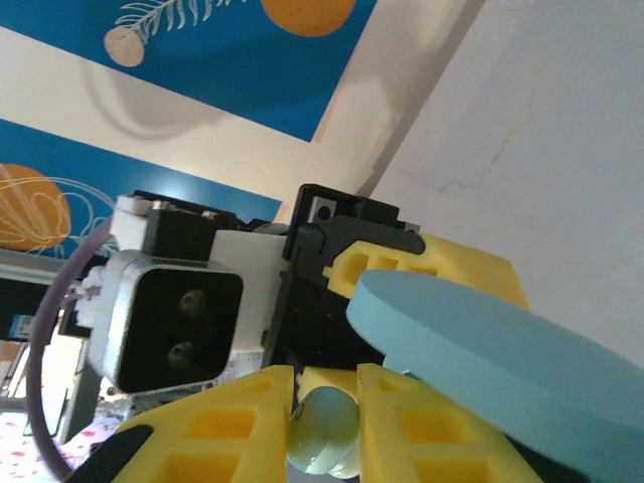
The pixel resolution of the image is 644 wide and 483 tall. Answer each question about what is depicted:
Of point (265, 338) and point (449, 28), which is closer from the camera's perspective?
point (265, 338)

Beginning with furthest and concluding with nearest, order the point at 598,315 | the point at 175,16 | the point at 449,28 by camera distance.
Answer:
the point at 449,28, the point at 175,16, the point at 598,315

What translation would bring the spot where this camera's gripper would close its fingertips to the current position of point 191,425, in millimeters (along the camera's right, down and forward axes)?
(-23, -3, -28)

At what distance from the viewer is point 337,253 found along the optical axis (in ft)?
0.44

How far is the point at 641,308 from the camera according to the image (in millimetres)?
315

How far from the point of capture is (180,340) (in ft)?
0.41

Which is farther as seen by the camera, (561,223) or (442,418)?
(561,223)

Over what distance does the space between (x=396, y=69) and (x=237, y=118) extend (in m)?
0.27

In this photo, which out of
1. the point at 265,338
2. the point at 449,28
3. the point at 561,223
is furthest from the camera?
the point at 449,28

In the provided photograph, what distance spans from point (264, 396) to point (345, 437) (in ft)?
0.08

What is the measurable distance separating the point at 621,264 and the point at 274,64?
0.51 metres

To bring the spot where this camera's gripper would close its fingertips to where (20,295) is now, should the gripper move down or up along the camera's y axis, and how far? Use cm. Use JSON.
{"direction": "down", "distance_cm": 7.1}

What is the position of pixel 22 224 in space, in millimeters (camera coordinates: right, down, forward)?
(-495, -25, 652)

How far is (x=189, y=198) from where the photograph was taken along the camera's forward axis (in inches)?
27.31

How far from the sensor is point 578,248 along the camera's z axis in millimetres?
370

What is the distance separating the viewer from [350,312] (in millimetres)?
75

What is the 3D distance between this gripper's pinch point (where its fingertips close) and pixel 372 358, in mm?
77

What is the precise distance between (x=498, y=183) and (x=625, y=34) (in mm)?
179

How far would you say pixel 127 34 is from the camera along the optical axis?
1.748ft

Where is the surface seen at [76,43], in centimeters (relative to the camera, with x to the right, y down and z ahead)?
(-32.6, -26.4, 52.5)

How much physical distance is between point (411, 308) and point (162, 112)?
627mm

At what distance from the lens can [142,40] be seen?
541 mm

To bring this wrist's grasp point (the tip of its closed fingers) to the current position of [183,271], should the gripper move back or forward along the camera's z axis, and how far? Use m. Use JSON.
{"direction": "forward", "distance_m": 0.030}

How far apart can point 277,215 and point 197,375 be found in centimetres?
63.3

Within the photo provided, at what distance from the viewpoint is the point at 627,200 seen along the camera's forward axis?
34.2 centimetres

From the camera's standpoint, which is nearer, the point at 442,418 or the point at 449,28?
the point at 442,418

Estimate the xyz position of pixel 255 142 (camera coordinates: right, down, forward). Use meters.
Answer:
(-0.107, -0.164, 0.662)
